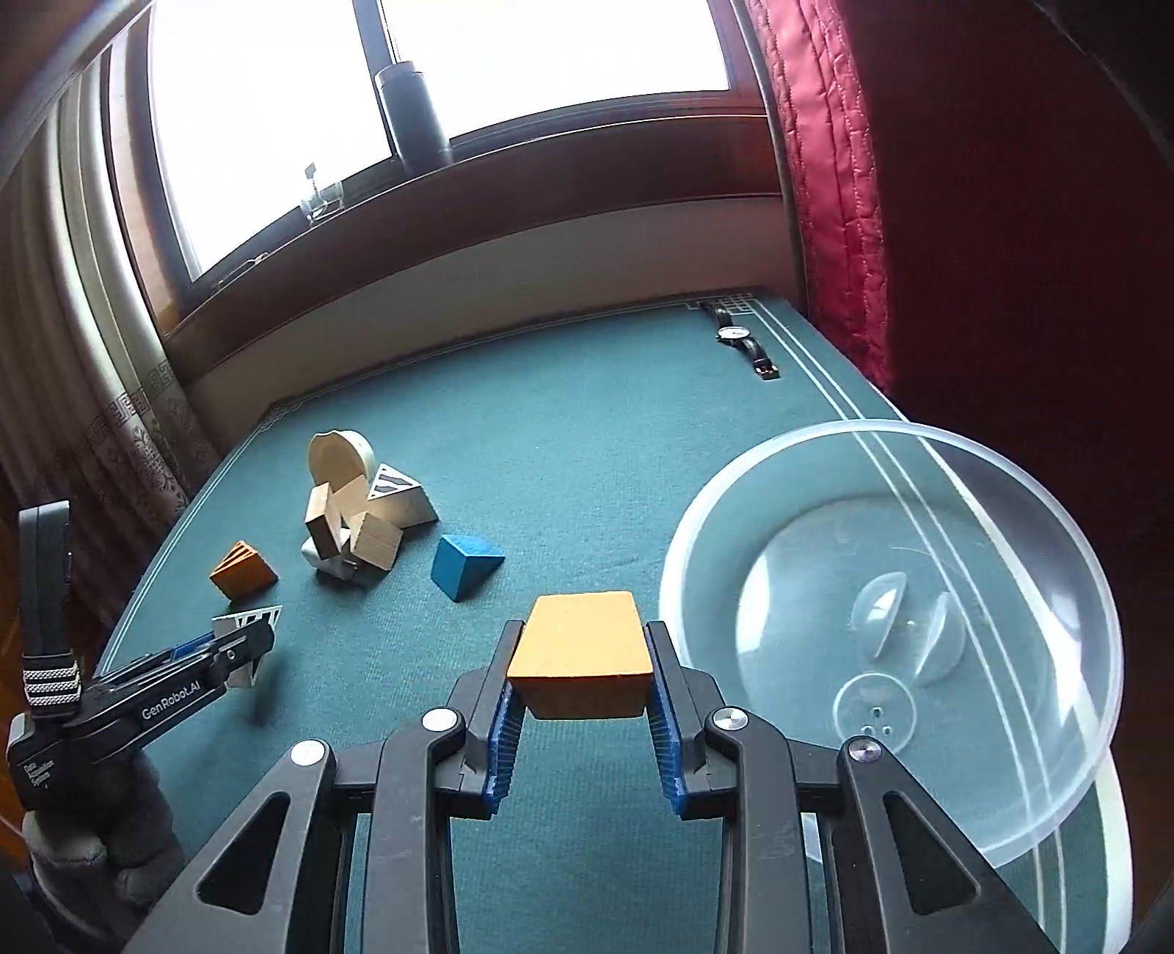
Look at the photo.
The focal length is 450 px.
Which border of the frame, right or left, lies furthest from the bowl seen at column 886, row 581?
Answer:
left
After rotating the image a quarter turn to the right, would the blue block seen at column 462, row 564 sit below or above the wristwatch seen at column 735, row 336?
Answer:
above
From the camera's view, the space between the blue block seen at column 462, row 564 and the wristwatch lies on which side of the blue block seen at column 462, row 564, left or right?
Answer:
right
Reading the picture upward from its lower edge, which comes last, the blue block seen at column 462, row 564 or the wristwatch?
Answer:
the wristwatch
